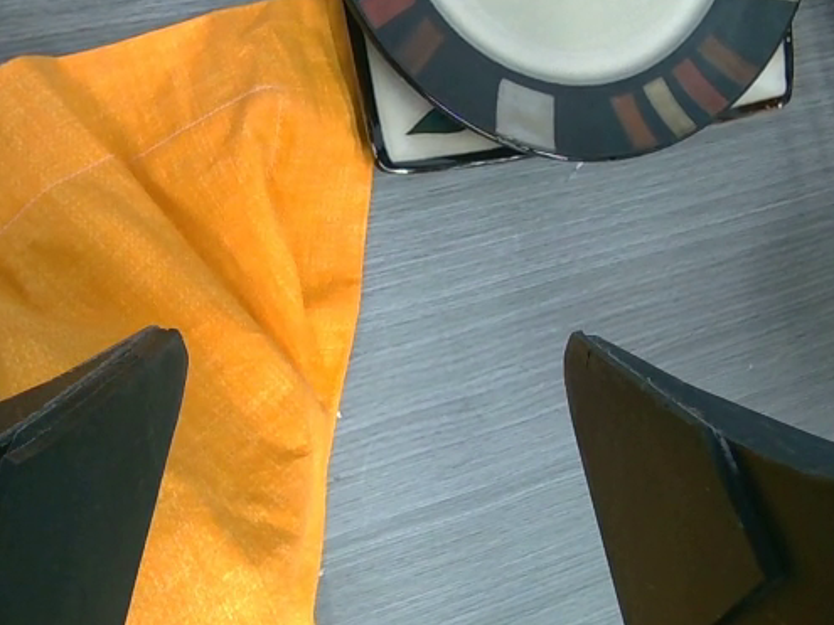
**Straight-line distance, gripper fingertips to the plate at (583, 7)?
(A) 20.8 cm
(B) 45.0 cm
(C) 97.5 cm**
(A) 20.8 cm

